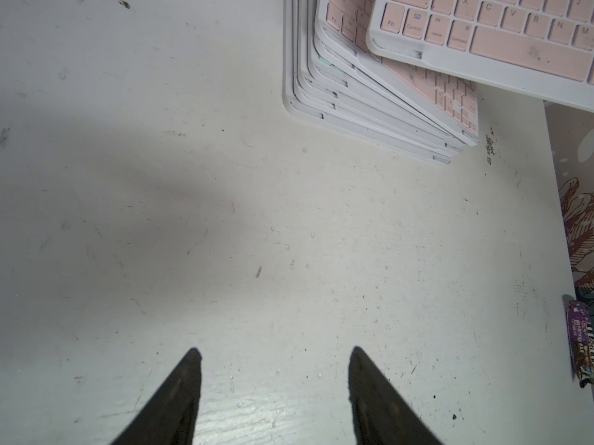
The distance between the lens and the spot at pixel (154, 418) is 0.061 metres.
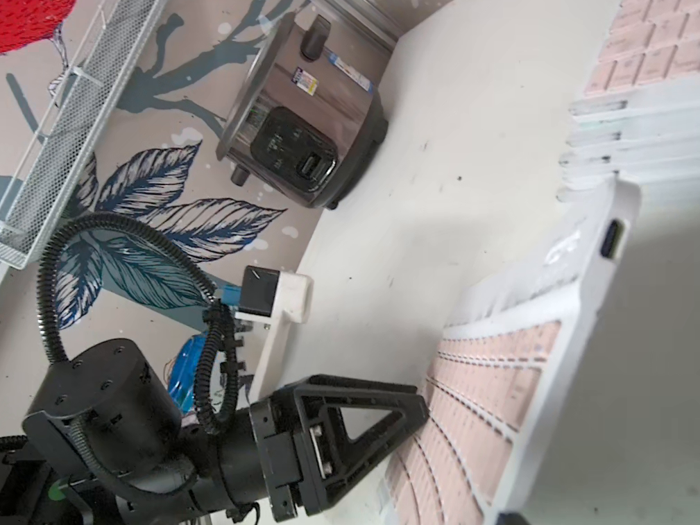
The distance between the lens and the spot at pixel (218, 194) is 0.721 metres.
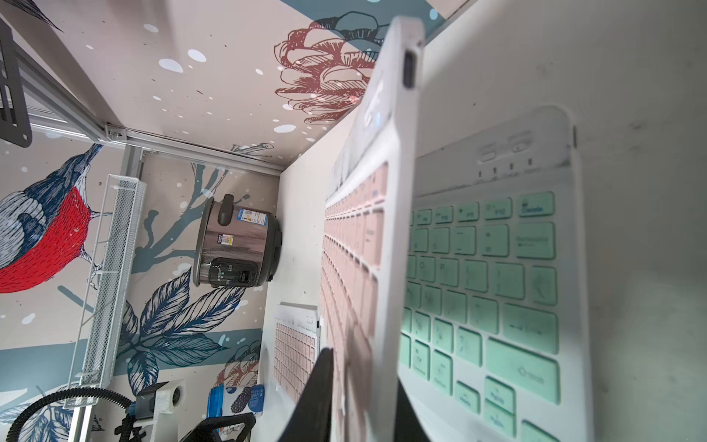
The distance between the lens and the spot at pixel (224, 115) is 0.496 metres.
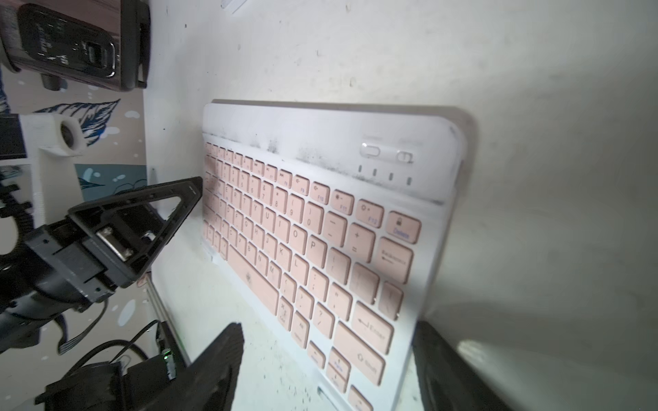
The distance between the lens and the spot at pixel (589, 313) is 0.065 metres.
